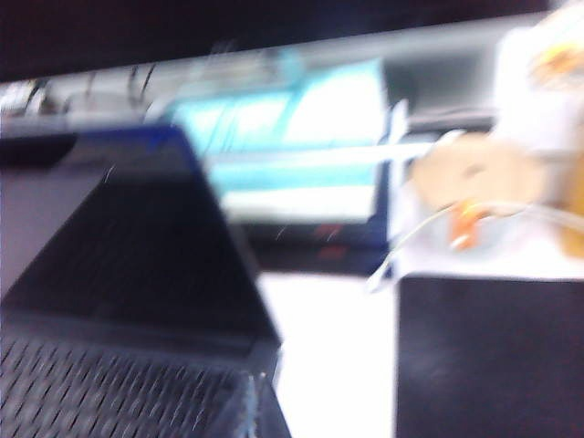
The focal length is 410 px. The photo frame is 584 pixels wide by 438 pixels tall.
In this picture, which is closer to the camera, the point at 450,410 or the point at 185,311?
the point at 450,410

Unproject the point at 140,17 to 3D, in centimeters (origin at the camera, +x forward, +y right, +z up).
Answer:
(34.8, -13.1, 16.7)

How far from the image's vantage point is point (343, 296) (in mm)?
384

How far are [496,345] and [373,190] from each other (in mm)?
159

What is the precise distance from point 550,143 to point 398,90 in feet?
0.637

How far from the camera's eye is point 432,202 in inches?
13.42

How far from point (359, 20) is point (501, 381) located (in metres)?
0.287

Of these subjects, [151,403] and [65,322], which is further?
[65,322]

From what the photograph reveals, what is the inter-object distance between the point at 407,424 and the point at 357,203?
18.0 cm

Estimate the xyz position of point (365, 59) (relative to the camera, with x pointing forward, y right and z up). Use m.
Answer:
(0.484, 0.079, 0.184)

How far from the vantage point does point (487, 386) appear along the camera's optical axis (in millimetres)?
304

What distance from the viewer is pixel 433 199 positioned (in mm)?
342

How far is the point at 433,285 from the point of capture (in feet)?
1.221

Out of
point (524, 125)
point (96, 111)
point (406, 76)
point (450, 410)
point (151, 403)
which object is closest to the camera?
point (450, 410)

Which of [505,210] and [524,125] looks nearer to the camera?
[505,210]

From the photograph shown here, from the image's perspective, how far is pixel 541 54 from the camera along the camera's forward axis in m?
0.338

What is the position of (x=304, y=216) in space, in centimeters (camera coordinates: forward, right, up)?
(40.4, 0.7, 0.1)

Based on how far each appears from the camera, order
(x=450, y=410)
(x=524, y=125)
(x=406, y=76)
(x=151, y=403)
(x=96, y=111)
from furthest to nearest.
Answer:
(x=96, y=111), (x=406, y=76), (x=524, y=125), (x=151, y=403), (x=450, y=410)

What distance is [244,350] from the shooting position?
0.349 m

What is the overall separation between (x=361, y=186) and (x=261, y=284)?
0.453 ft

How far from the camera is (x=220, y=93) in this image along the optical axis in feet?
1.631

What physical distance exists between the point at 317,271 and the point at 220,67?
0.268m

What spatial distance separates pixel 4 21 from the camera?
36.7 centimetres
